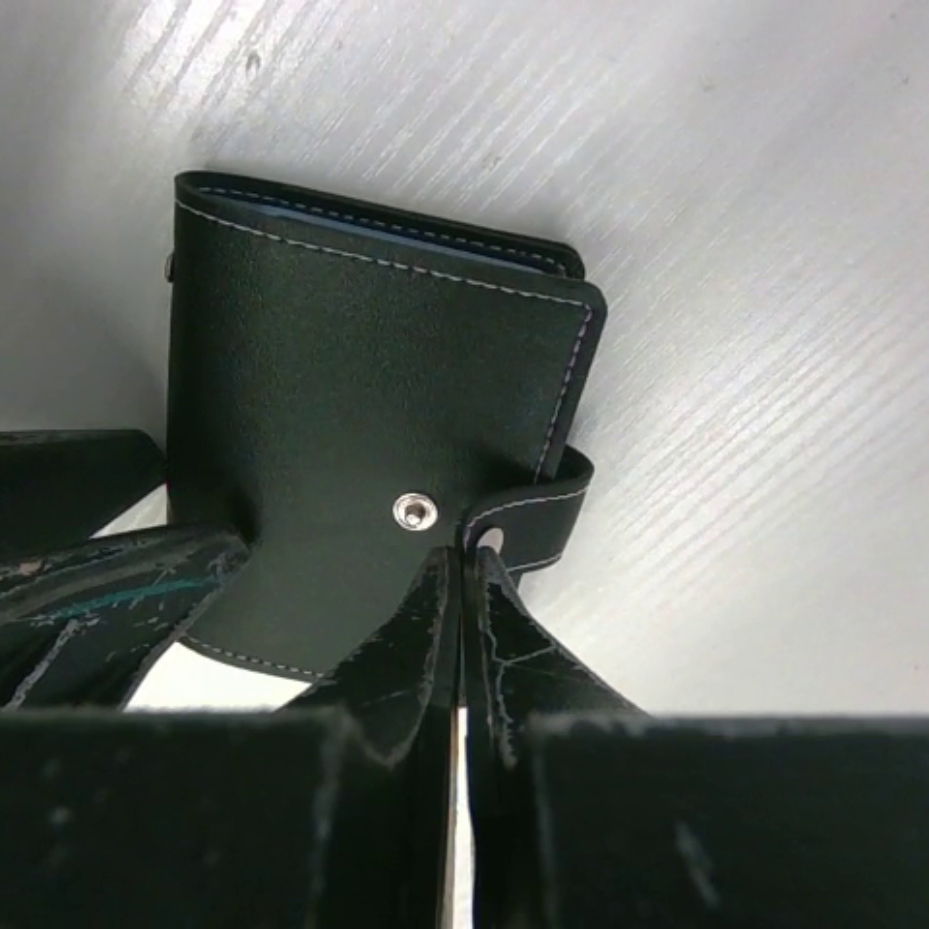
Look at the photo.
The black card holder located at column 386, row 329 is positioned to the gripper's left.
For the fingertips to be even with the black card holder located at column 386, row 329, the arm must advance 29 millimetres.
